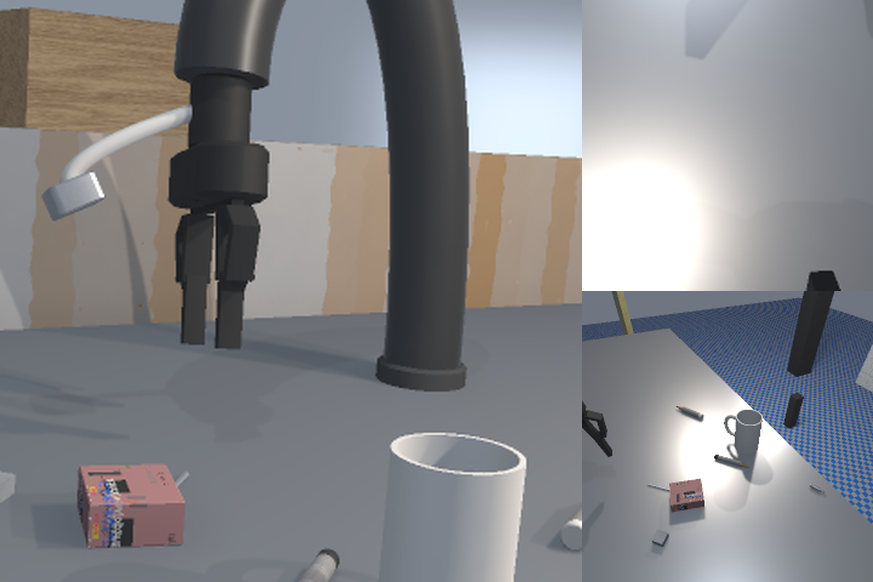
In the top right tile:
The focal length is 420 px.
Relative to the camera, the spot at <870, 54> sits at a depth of 162mm.
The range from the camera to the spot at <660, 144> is 192mm.
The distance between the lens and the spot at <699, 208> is 203mm.
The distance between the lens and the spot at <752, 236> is 205mm.
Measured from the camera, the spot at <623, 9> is 168mm away.
